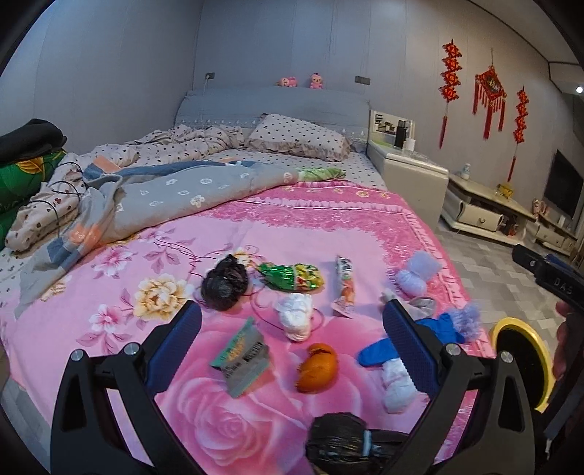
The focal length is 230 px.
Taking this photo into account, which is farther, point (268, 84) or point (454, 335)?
point (268, 84)

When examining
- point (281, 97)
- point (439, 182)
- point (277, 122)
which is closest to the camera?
point (439, 182)

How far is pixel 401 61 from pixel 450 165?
50.89 inches

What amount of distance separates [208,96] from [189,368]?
2.549 meters

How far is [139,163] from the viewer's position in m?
0.965

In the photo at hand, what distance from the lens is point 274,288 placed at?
36.0cm

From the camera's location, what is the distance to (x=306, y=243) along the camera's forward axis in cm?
48.5

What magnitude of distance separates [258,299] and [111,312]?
0.246 metres

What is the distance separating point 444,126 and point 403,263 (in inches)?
94.43

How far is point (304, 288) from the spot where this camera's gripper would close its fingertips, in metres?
0.227

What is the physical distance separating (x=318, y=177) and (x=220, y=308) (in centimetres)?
74.3

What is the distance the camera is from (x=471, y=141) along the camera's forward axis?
5.942ft

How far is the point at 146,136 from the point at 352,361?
1.998 metres

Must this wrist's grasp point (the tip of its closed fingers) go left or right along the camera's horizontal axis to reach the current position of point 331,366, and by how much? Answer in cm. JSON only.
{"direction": "right", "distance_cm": 4.0}

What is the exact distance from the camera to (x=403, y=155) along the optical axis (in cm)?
121.2

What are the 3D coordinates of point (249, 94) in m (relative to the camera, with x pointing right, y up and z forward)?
(-0.444, 1.439, 1.909)

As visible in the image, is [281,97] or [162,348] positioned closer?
[162,348]

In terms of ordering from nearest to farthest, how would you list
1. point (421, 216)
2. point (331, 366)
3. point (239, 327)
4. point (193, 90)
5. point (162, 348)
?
point (162, 348) < point (331, 366) < point (239, 327) < point (421, 216) < point (193, 90)

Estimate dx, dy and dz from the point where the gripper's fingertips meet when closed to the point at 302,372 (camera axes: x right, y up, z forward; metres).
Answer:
(0.010, -0.106, 0.073)

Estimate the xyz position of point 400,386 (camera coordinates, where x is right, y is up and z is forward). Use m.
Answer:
(0.110, -0.152, 0.171)

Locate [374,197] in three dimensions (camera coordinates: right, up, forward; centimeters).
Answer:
(28.3, 14.0, 73.6)

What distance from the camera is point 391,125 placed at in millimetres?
1818

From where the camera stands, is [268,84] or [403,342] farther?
[268,84]

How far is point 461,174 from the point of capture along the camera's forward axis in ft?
6.313

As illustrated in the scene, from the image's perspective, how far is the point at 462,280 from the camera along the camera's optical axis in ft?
3.805

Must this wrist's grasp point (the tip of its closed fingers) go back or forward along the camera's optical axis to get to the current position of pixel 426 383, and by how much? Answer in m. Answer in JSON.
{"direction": "back", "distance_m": 0.070}

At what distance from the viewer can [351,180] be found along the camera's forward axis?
109.7 centimetres
